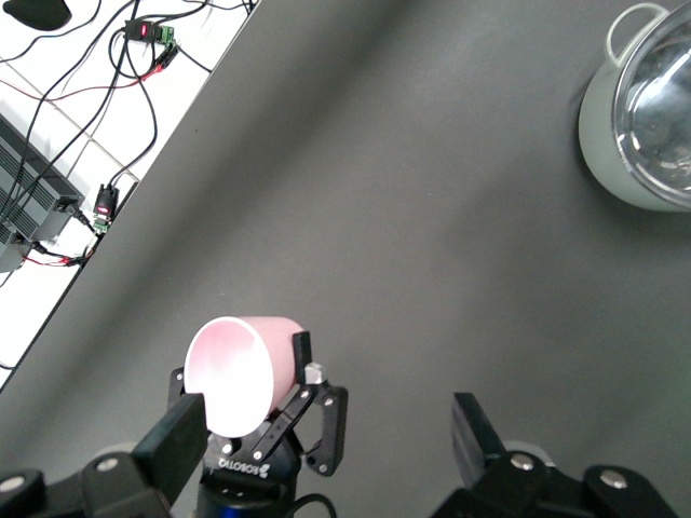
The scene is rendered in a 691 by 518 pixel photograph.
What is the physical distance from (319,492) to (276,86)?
73.4cm

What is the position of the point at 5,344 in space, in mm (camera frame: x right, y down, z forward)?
(-731, 180, 882)

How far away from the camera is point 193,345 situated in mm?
319

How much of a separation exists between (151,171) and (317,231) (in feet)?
1.062

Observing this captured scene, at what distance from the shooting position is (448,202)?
65.5cm

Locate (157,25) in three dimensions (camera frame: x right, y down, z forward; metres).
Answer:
(-0.323, -0.397, 0.698)

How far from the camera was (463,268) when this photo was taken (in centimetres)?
66.7

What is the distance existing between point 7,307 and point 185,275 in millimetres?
431

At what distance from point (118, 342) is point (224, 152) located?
0.437 meters

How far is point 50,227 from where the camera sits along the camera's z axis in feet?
2.570

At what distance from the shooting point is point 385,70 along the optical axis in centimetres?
64.0

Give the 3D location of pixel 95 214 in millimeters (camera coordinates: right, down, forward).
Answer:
(-477, -88, 782)

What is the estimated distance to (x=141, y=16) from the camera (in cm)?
70.3

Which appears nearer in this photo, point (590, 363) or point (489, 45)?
point (489, 45)

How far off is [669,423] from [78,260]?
107.4cm

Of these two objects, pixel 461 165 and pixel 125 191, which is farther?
pixel 125 191

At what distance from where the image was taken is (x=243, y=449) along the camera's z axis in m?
0.319

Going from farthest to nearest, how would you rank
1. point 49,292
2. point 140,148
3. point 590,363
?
point 49,292 → point 140,148 → point 590,363

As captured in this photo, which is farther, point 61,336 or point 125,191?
point 61,336

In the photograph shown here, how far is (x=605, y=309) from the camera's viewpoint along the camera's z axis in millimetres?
636

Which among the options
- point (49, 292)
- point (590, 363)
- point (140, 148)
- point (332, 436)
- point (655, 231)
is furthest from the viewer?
point (49, 292)

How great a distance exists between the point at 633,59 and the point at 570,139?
0.147m

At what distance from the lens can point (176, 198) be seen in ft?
2.438
